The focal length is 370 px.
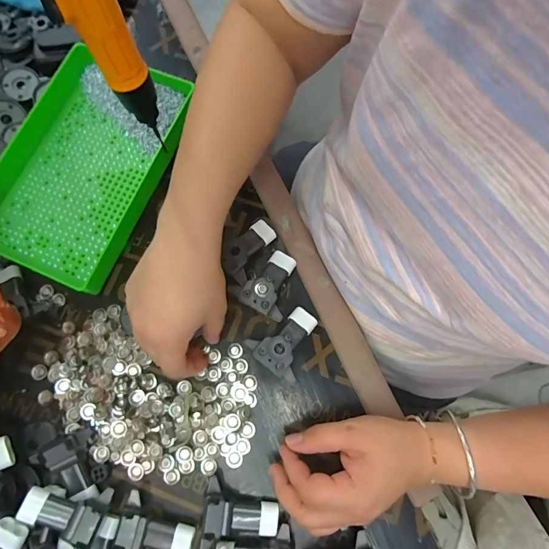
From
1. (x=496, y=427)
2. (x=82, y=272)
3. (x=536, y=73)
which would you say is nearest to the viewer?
(x=536, y=73)

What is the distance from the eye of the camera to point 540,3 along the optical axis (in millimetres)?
176

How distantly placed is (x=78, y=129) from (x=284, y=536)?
45.6 centimetres

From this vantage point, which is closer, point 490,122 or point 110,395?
point 490,122

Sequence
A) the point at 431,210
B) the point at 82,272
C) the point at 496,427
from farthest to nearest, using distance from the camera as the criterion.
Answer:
the point at 82,272 > the point at 496,427 > the point at 431,210

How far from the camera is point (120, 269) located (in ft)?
1.24

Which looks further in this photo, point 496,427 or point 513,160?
point 496,427

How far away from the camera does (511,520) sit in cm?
31.9

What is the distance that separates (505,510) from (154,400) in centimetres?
33.3

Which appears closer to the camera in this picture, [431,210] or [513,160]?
[513,160]

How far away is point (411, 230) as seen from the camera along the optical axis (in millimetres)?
271

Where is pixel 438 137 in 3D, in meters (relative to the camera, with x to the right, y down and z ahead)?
(0.098, -0.082, 0.227)

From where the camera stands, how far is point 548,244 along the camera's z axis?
20.3cm

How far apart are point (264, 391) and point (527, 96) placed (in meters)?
0.29

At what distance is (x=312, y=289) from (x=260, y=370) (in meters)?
0.09

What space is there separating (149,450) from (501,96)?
0.37 m

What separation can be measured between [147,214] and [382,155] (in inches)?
9.60

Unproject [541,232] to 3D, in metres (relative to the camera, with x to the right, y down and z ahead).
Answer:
(0.144, -0.022, 0.204)

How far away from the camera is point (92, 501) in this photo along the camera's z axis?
308mm

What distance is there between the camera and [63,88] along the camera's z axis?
1.344 ft

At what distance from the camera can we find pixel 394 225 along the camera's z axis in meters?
0.28

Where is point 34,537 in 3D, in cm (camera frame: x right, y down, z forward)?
(-19.8, 21.7, 29.0)

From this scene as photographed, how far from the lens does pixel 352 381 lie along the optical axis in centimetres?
34.5
